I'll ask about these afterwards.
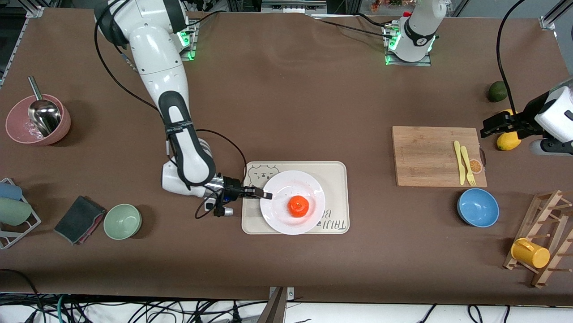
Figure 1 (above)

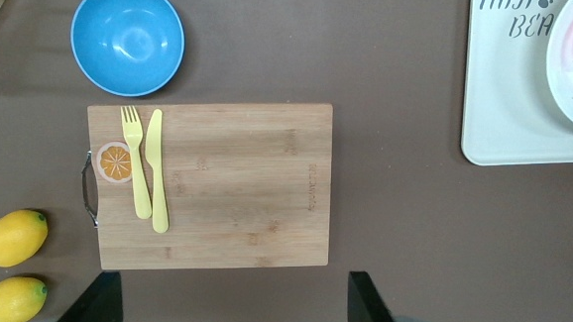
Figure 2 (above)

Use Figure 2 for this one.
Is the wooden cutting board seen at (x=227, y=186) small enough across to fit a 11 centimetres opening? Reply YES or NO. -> NO
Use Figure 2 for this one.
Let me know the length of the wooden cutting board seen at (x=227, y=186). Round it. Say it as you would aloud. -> thirty-five centimetres
